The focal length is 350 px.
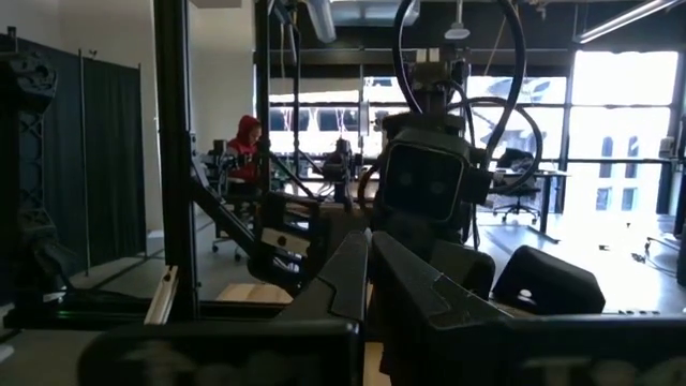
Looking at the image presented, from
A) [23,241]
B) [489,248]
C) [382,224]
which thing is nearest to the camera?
[382,224]

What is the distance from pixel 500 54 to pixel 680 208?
2342mm

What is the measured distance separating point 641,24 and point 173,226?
538.0cm

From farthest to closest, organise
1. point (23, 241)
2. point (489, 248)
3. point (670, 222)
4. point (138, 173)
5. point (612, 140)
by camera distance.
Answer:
point (612, 140), point (670, 222), point (489, 248), point (138, 173), point (23, 241)

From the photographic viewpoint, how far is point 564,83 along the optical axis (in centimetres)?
414.5

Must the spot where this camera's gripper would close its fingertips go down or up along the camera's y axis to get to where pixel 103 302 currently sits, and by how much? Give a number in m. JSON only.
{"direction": "down", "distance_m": 0.160}

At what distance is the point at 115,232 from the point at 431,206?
3319 millimetres

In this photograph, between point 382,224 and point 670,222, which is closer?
point 382,224

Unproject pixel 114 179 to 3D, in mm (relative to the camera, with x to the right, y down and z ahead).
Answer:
(-1853, -97, 2830)

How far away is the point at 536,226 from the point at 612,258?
966 mm

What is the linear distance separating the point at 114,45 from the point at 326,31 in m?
2.045

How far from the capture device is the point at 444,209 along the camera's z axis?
194 mm

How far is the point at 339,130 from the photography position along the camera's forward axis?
411.2 cm

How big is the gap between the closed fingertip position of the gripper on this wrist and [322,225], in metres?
0.101

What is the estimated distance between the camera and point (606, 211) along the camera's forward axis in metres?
4.148

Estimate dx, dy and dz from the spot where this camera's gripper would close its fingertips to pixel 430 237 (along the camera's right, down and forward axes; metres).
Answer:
(0.040, 0.007, 0.088)

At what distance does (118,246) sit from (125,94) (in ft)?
4.169

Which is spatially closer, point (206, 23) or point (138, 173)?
point (138, 173)

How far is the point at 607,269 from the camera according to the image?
2949mm

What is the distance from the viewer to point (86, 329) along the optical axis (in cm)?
51.3

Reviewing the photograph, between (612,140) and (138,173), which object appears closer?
(138,173)

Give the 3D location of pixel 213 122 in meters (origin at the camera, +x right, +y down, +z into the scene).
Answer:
(-1.390, -0.751, 3.810)

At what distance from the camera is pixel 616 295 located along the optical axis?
97.84 inches

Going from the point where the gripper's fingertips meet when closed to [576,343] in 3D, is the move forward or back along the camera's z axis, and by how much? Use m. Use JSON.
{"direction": "back", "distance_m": 0.075}

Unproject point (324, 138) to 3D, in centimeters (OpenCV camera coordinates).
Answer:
(-19.8, -62.2, 413.7)

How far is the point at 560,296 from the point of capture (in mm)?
168

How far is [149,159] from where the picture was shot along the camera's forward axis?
3.167 meters
